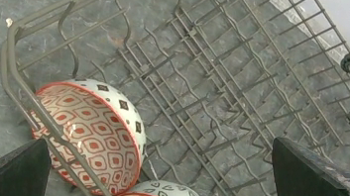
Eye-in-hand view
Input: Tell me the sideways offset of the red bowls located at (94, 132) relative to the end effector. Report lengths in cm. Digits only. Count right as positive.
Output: -6.0
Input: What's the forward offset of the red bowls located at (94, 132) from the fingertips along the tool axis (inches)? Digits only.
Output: 4.7
